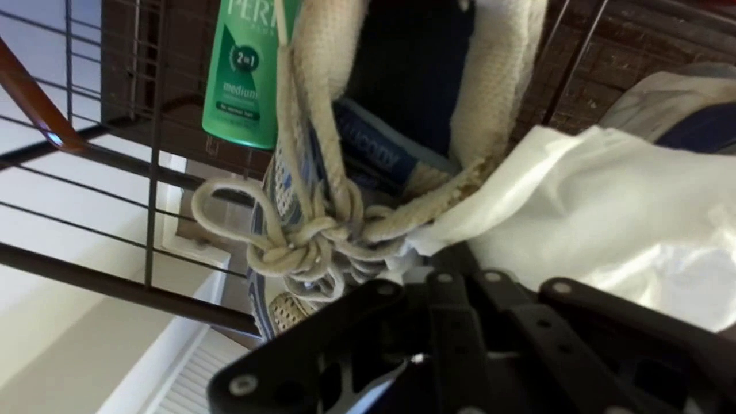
nearer item, the surface at (439, 92) vs the surface at (35, 149): the surface at (439, 92)
far object the surface at (628, 293) vs the surface at (225, 163): the surface at (225, 163)
the surface at (688, 117) / the surface at (439, 92) distance: 4.2 in
the surface at (35, 149) to the surface at (628, 293) straight line: 19.1 in
sensor-to-surface at (688, 117) distance: 6.8 in
